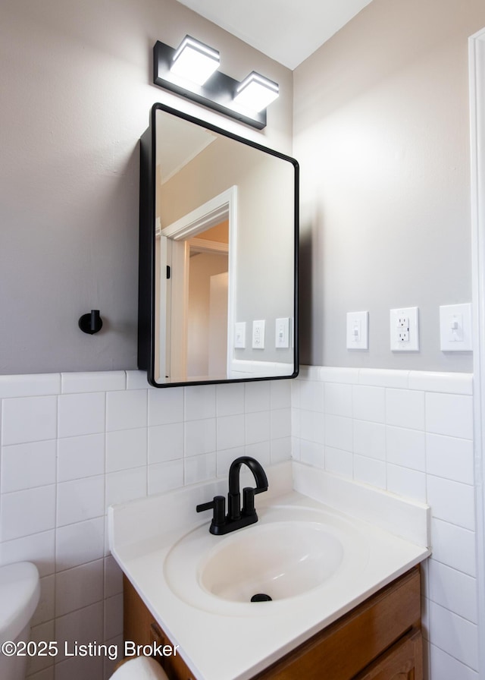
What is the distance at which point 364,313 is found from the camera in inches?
45.9

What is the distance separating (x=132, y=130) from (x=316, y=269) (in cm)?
74

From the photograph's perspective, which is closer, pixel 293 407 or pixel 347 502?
pixel 347 502

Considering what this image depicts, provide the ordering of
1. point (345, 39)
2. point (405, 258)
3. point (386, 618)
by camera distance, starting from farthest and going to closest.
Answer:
point (345, 39)
point (405, 258)
point (386, 618)

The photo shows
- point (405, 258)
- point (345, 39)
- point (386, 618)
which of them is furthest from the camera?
point (345, 39)

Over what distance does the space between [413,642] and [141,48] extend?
1790 millimetres

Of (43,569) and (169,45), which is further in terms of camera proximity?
(169,45)

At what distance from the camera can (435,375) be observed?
982 mm

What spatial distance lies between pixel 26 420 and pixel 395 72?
141 cm

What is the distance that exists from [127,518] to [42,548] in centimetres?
20

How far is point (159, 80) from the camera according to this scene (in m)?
1.11

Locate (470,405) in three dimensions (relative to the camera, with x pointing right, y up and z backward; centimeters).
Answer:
(56, -16, -91)

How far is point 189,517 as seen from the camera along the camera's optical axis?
3.64 feet

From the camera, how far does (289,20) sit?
1.25 meters

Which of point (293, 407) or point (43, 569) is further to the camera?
point (293, 407)

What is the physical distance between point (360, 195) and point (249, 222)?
0.37m

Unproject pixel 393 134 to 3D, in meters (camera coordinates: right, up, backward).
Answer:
(0.45, 0.61, -1.11)

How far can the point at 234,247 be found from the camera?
4.06 ft

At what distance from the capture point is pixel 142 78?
1098 millimetres

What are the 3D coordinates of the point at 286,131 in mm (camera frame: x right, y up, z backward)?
(173, 811, -1443)

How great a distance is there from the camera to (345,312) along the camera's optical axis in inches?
48.6

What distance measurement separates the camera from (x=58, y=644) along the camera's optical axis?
917 millimetres

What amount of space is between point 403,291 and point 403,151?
409 mm
